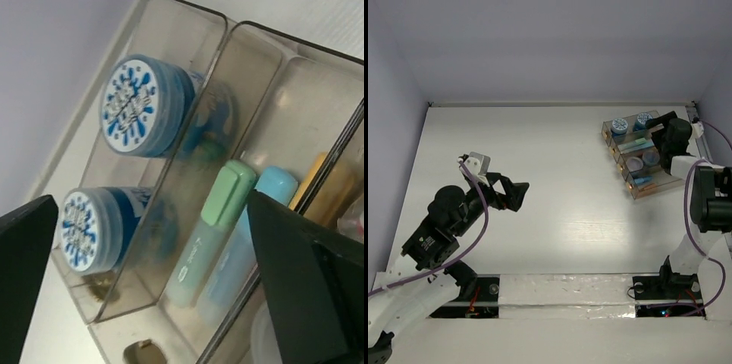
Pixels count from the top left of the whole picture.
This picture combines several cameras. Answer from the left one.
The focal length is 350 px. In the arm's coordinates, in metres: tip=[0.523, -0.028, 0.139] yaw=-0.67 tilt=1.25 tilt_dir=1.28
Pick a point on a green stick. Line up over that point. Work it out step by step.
Green stick: pixel (210, 234)
Where the gripper would land: (277, 209)
Gap right in the picture ≈ -0.043 m
Gap up in the picture ≈ -0.016 m
Picture right, in the arm's axes = (cos(yaw), sin(yaw)) = (cos(-0.67), sin(-0.67)) = (0.784, -0.621)
Picture up, in the arm's axes = (-sin(yaw), cos(yaw)) = (0.621, 0.784)
Move = gap right × picture right + gap up × picture up = -0.043 × (0.784, -0.621) + (-0.016) × (0.621, 0.784) = (-0.044, 0.014) m
New position = tip + move = (0.523, -0.028) + (-0.044, 0.014) = (0.479, -0.014) m
Length of the move = √((-0.044)² + 0.014²) = 0.046 m
Lined up already (within 0.02 m)? 0.046 ≥ 0.02, so no
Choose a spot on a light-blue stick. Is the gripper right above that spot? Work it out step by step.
Light-blue stick: pixel (277, 184)
Where the gripper would land: (277, 209)
Gap right in the picture ≈ 0.011 m
Gap up in the picture ≈ 0.013 m
Picture right, in the arm's axes = (cos(yaw), sin(yaw)) = (cos(-0.67), sin(-0.67)) = (0.784, -0.621)
Picture up, in the arm's axes = (-sin(yaw), cos(yaw)) = (0.621, 0.784)
Move = gap right × picture right + gap up × picture up = 0.011 × (0.784, -0.621) + 0.013 × (0.621, 0.784) = (0.017, 0.003) m
New position = tip + move = (0.523, -0.028) + (0.017, 0.003) = (0.540, -0.025) m
Length of the move = √(0.017² + 0.003²) = 0.017 m
Lined up (within 0.02 m)? 0.017 < 0.02, so yes
